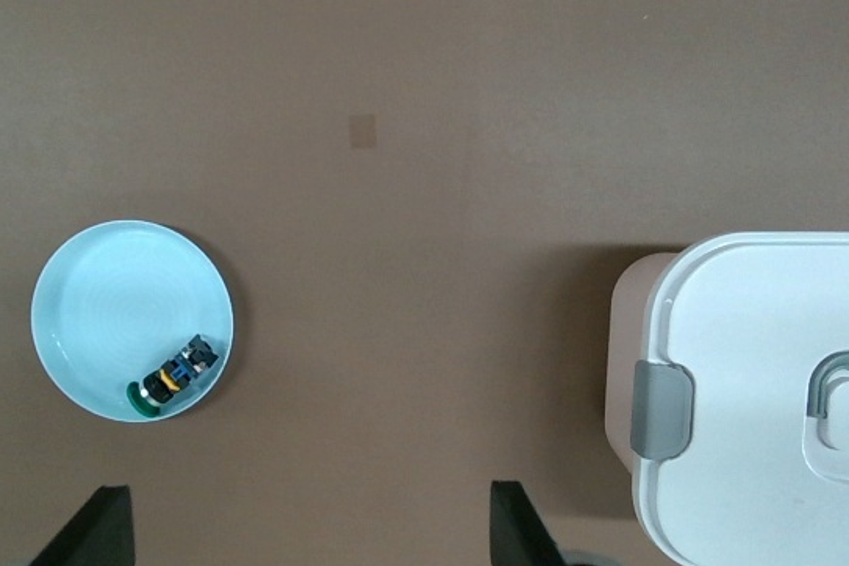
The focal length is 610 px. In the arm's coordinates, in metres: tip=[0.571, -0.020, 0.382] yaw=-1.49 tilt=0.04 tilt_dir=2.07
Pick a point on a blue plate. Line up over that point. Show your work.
Blue plate: at (127, 290)
Spot straight below the gripper: (359, 287)
Offset right in the picture ≈ -0.216 m
Offset up in the picture ≈ 0.000 m
Picture right, in the arm's axes = (cos(yaw), sin(yaw)) = (cos(-1.49), sin(-1.49)) = (0.081, -0.997)
Picture up, in the arm's axes = (-sin(yaw), cos(yaw)) = (0.997, 0.081)
Move = offset right × picture right + offset up × picture up = -0.216 × (0.081, -0.997) + 0.000 × (0.997, 0.081) = (-0.017, 0.215) m
Goal = tip + move = (0.571, -0.020) + (-0.017, 0.215) = (0.554, 0.195) m
Length of the move = √((-0.017)² + 0.215²) = 0.216 m
Already lined up (within 0.02 m)? 0.216 ≥ 0.02, so no
